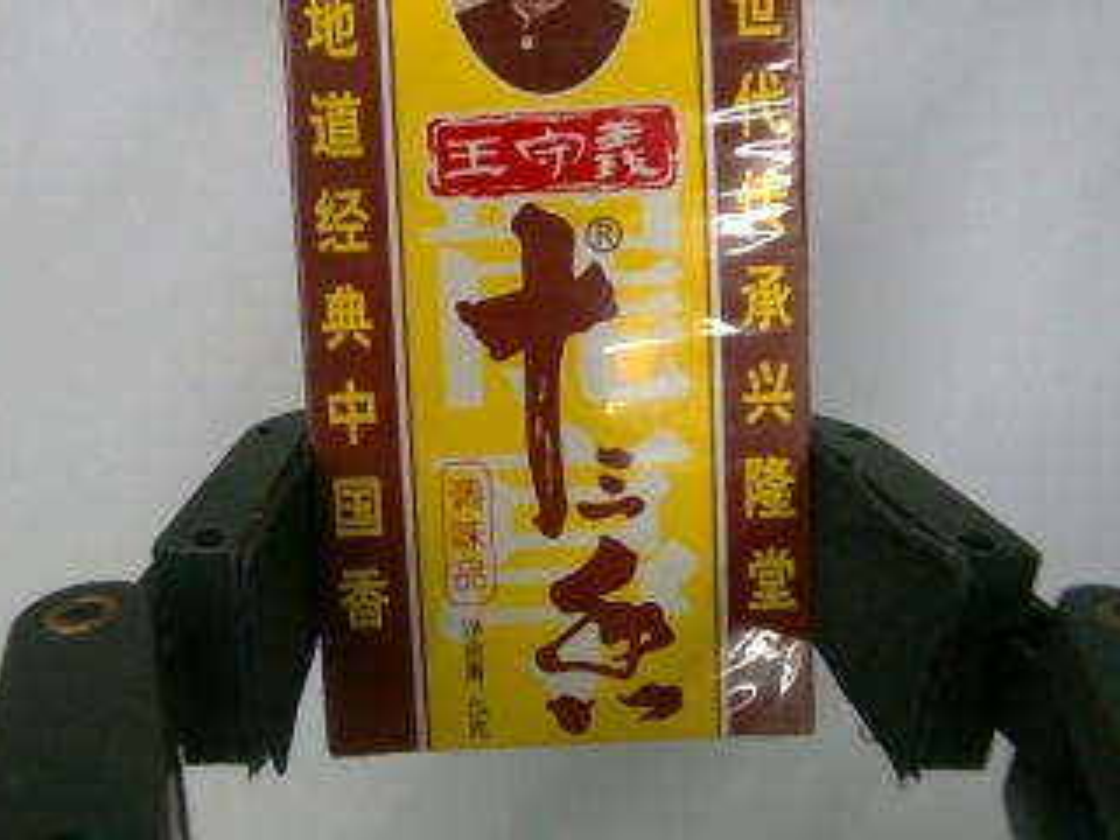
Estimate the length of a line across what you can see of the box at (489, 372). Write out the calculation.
Actual size ~ 5.1 cm
Endpoints: (309, 378), (806, 364)
Size in the image = sqrt((806 - 309)**2 + (378 - 364)**2) = 497 px
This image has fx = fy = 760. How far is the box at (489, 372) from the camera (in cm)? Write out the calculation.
Depth = focal length * actual size / size in the image = 760 * 5.1 / 497 = 7.8 cm
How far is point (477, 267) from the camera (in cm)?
7.7
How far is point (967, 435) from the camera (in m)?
0.151
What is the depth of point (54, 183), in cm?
24.7
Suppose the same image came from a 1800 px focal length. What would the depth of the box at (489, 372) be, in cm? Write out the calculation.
Depth = focal length * actual size / size in the image = 1800 * 5.1 / 497 = 18.5 cm
